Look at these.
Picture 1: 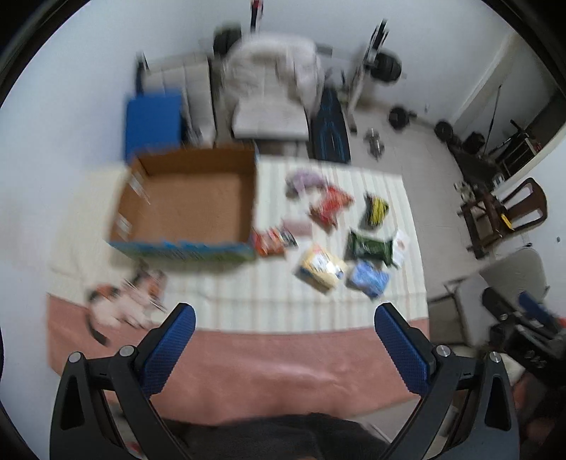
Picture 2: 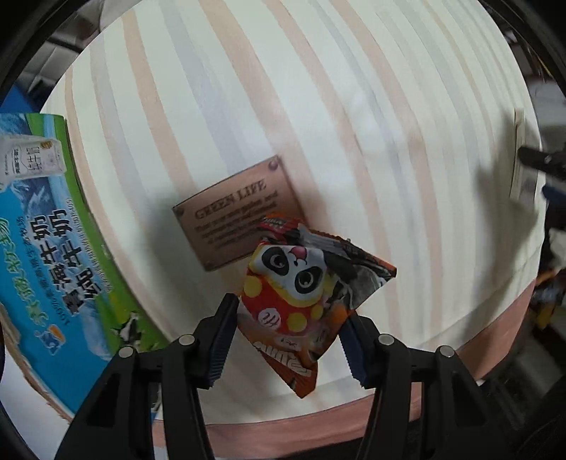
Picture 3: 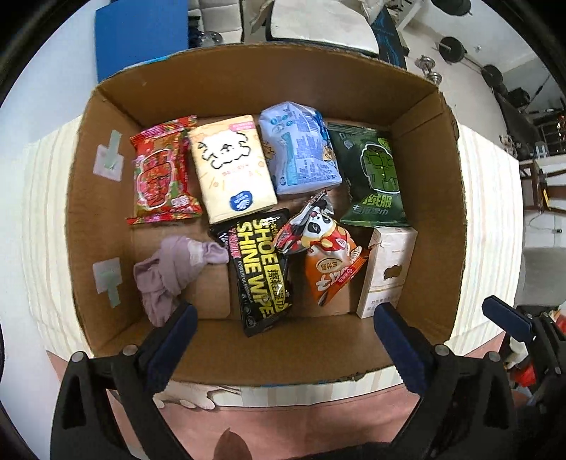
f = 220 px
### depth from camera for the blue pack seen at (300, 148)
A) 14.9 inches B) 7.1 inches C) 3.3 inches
B

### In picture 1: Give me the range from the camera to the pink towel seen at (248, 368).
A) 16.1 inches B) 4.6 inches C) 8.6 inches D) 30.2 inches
A

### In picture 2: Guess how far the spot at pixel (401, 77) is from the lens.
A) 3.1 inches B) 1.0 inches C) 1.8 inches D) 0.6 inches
A

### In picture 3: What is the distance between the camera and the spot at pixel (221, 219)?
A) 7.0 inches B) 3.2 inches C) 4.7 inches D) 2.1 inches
A

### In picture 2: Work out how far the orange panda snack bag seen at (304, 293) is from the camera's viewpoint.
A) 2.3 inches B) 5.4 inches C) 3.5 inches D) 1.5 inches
C

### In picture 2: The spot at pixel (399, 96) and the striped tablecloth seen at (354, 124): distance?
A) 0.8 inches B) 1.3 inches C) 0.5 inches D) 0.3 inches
B

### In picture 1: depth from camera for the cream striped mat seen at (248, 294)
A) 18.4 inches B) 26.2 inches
A

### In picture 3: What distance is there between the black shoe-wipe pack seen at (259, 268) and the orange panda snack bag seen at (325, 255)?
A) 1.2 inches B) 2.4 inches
B

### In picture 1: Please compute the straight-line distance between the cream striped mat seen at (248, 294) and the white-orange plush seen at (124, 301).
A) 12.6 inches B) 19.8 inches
A

